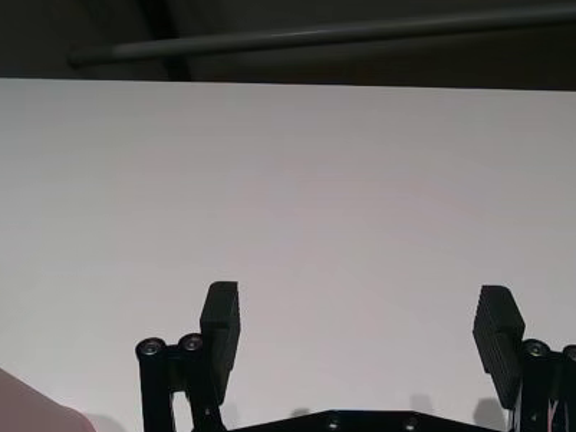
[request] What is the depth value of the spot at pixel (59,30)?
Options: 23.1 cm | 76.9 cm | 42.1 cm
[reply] 76.9 cm
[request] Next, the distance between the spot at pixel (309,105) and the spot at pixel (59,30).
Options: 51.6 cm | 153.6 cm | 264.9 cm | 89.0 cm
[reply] 51.6 cm
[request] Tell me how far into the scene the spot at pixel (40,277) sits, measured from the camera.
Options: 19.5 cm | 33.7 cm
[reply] 33.7 cm
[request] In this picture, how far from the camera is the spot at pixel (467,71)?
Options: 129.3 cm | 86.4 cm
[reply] 86.4 cm
